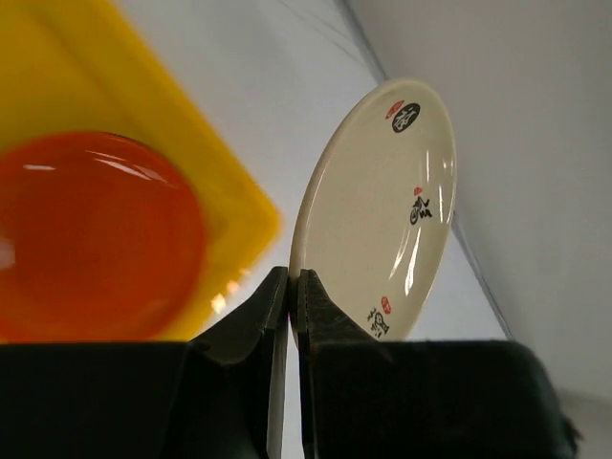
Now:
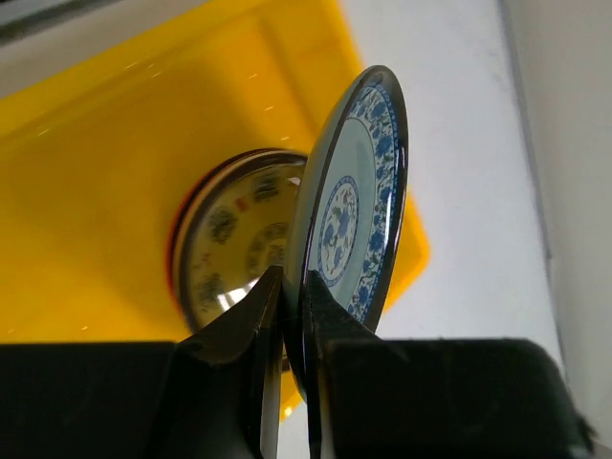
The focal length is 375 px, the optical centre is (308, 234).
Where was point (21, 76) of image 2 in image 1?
out of view
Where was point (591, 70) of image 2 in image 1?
[423, 26]
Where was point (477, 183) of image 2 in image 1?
hidden
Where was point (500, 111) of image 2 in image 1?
[356, 79]
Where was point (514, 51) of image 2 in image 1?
[357, 22]
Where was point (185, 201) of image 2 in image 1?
out of view
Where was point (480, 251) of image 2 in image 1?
hidden
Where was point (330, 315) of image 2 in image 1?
on the gripper
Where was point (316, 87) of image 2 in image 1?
[107, 66]
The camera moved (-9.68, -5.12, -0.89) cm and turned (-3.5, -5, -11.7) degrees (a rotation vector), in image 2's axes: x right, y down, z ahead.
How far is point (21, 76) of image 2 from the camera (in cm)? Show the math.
In image 1: out of view, so can't triangulate
Estimated depth ~ 20.2 cm
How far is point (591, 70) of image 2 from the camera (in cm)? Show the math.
In image 1: (423, 26)
Lens distortion: small
Corrected for the turn = (423, 26) rotated by (3.5, 5, 11.7) degrees = (510, 20)
Shift in x = 510 - 591 = -81 px
Pixels from centre = 510 - 308 = 202 px
Depth = (focal length * move right - pixels from centre * move ahead) / shift = (375 * (-9.68) - 202 * (-0.89)) / (-81) = (-3630 - (-179.78)) / (-81) = -3450.22 / (-81) = 42.6 cm
